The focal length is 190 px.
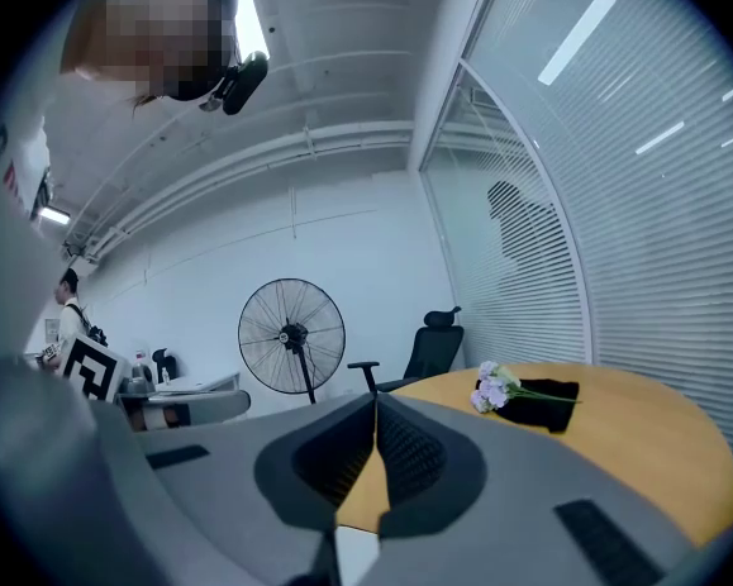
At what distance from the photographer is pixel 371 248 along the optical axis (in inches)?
72.88

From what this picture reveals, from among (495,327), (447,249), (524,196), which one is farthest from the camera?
(447,249)

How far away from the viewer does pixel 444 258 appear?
1592 mm

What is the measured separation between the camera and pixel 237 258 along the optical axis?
6.184 feet

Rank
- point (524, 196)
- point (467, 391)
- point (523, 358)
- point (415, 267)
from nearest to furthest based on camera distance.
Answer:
point (467, 391)
point (524, 196)
point (523, 358)
point (415, 267)

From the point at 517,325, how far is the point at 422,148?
5.521 feet

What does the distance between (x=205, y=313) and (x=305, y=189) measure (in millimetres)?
1812

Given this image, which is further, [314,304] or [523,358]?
[314,304]

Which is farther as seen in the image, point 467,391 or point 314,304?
point 314,304

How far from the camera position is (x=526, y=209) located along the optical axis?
65.8cm

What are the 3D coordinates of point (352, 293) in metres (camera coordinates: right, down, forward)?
(-0.133, 0.000, 1.803)

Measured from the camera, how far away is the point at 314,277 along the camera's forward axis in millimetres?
1838

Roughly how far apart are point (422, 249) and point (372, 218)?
60.8 centimetres

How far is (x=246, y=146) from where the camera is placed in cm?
184.0

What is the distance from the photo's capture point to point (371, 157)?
203.4 cm

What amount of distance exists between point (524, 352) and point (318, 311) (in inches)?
50.39

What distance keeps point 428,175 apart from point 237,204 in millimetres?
2203

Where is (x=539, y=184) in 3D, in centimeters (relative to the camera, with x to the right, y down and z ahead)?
(70.6, -45.9, 54.1)

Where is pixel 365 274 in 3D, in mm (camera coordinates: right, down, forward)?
(-13, -183, 1819)

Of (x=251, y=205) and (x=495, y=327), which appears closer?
(x=495, y=327)

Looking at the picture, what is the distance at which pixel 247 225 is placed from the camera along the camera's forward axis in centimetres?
193.4

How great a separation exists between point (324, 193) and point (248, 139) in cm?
131.3

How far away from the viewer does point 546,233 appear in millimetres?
580
